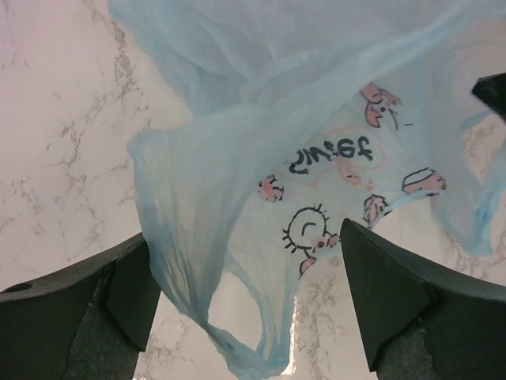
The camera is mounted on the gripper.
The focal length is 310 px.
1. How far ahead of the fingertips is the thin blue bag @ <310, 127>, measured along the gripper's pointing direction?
0.178 meters
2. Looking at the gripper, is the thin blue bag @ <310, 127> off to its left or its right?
Right
